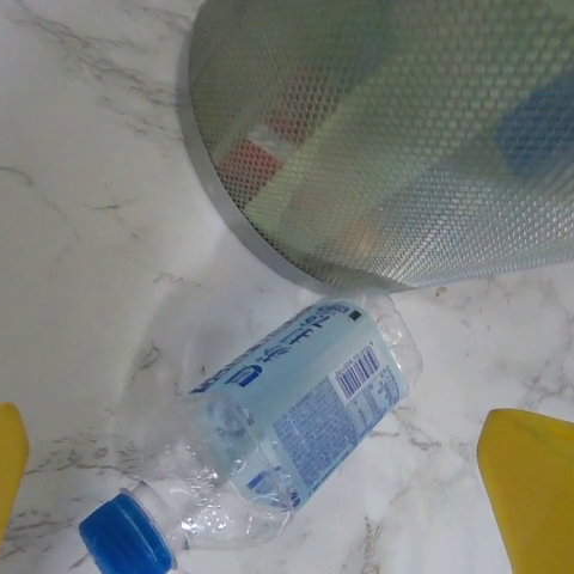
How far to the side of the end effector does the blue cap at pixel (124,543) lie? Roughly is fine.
0.04m left.

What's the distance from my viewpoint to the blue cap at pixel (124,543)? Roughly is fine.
0.15m.

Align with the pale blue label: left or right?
Right.

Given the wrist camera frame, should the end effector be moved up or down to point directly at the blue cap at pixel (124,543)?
Down.

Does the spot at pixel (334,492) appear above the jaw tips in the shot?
No.

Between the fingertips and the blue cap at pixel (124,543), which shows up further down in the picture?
The blue cap at pixel (124,543).

